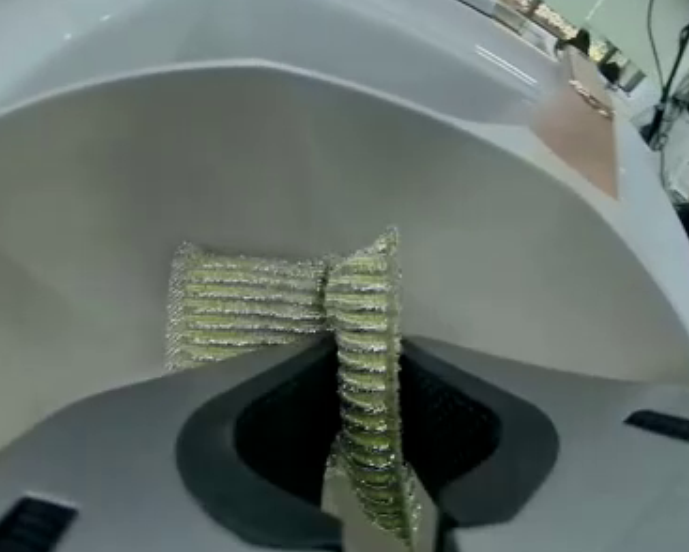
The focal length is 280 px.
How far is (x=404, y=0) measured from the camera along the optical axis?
0.129 m

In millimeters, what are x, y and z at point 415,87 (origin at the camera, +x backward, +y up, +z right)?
(-144, 115, 44)

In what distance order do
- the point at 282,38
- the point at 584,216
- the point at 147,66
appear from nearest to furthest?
the point at 584,216 < the point at 147,66 < the point at 282,38

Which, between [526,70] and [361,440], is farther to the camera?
[526,70]

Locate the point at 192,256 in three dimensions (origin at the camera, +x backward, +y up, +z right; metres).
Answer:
(-0.106, 0.006, -0.060)

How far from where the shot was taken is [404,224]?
3.65 inches

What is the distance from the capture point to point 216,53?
4.99 inches

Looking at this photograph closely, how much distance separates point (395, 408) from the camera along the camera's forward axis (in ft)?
0.318

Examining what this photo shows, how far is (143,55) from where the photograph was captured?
0.099 metres

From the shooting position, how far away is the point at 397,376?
0.095 meters

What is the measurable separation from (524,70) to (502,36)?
35 mm

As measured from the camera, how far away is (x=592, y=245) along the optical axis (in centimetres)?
8.2

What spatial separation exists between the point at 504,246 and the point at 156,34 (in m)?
0.194

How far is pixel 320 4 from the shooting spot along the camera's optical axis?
12.2 centimetres

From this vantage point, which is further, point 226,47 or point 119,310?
point 226,47

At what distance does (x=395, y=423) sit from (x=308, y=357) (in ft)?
0.126

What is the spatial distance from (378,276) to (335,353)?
0.031 metres

